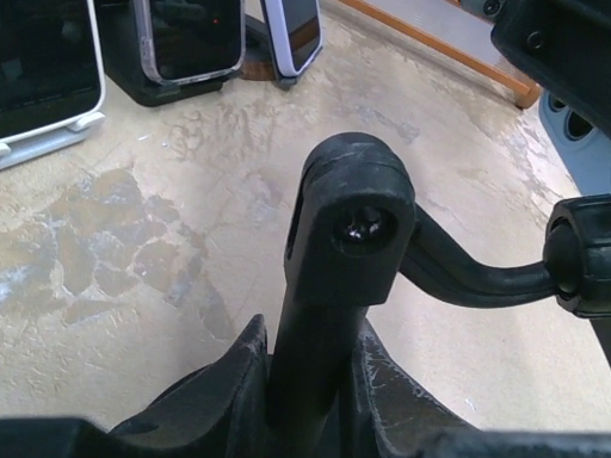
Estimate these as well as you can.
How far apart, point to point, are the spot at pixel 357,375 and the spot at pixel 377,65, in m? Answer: About 0.430 m apart.
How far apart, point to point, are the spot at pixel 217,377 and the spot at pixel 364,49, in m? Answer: About 0.451 m apart.
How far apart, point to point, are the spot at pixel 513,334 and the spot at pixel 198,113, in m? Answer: About 0.243 m apart.
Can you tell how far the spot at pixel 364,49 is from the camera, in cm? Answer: 49.6 cm or so.
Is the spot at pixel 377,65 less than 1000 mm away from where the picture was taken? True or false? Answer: True
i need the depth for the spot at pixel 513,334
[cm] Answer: It's about 30.1 cm away.
